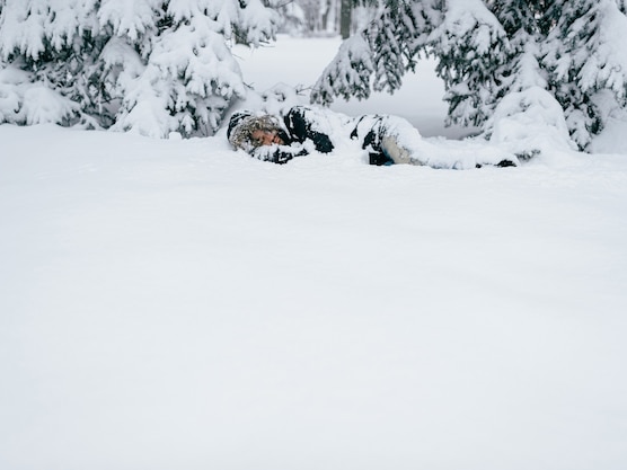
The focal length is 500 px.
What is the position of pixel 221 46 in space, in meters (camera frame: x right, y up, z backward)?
(-1.25, 2.58, -6.79)

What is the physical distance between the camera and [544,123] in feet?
20.8

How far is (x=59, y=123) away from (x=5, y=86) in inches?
34.0

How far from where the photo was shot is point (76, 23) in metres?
6.98

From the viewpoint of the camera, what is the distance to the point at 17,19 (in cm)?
724

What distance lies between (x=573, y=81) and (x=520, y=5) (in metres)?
1.41

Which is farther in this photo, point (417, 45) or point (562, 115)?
point (417, 45)

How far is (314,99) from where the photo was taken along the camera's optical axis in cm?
864

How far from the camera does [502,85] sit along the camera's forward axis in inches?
287

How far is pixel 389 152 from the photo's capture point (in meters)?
5.87

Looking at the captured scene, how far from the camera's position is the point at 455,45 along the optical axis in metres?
6.98

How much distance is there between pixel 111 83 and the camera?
7.45 meters

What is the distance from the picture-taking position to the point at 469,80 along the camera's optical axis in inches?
300

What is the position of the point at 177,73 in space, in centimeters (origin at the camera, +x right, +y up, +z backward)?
(-184, 219, -674)

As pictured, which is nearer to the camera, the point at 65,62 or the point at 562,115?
the point at 562,115

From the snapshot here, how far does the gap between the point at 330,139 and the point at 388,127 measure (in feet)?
2.37

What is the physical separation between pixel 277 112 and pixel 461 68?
3004 millimetres

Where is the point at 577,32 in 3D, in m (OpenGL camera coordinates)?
(3.55, 2.73, -6.67)

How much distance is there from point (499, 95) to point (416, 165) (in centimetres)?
268

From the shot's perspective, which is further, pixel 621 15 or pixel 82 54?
pixel 82 54

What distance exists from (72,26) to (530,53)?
651 centimetres
